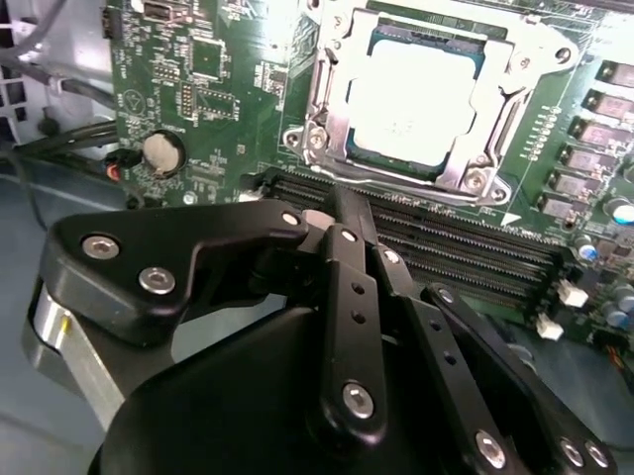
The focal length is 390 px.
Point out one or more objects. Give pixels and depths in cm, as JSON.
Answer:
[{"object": "cpu", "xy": [421, 99], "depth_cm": 15.3}]

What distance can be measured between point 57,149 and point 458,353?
25.0 centimetres

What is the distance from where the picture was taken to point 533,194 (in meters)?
0.166

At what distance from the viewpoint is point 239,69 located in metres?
0.175

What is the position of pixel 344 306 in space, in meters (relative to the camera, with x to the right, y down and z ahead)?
(0.006, 0.016, 0.086)

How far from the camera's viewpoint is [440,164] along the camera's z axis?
0.166 meters

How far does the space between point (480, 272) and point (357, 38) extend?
0.119 m

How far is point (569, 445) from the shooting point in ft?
0.262

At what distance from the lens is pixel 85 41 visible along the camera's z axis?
0.672 ft

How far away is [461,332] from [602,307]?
0.386ft

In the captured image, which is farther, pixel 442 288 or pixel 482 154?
pixel 482 154

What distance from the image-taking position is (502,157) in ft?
0.520

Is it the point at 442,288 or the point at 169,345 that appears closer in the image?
the point at 169,345

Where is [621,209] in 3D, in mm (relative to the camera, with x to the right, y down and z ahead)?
(120, -10, 152)

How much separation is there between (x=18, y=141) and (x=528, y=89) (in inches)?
10.33

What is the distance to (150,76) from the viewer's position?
0.189m

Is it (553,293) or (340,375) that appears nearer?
(340,375)

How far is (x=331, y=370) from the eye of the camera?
6.7 cm
